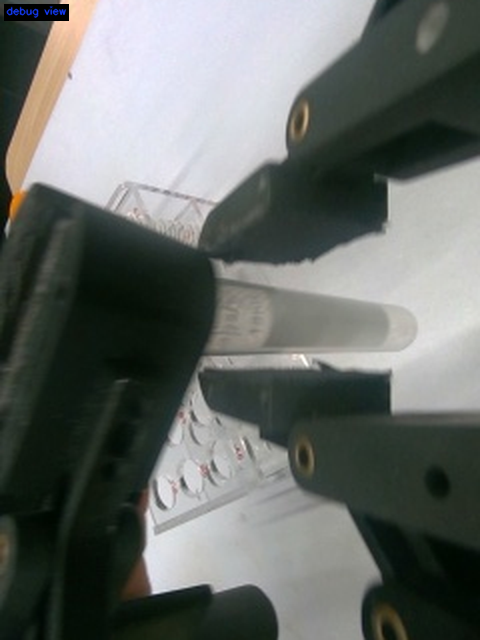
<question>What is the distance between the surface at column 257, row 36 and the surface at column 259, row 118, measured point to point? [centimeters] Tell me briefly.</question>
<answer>roughly 4.4 cm</answer>
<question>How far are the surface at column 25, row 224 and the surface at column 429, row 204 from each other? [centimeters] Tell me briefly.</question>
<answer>Around 16.5 cm, point to point.</answer>
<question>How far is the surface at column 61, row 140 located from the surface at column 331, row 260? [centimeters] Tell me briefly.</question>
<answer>It's about 30.9 cm.</answer>
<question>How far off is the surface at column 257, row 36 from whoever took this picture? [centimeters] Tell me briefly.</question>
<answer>24.7 cm, roughly.</answer>
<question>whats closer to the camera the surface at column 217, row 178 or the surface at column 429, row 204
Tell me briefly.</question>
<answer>The surface at column 429, row 204 is in front.</answer>
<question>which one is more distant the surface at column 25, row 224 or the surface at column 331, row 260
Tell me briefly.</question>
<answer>The surface at column 331, row 260 is more distant.</answer>
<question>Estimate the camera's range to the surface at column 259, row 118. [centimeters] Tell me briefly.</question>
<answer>Its depth is about 24.8 cm.</answer>
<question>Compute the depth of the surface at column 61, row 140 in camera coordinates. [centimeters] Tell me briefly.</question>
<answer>The camera is 40.4 cm from the surface at column 61, row 140.</answer>
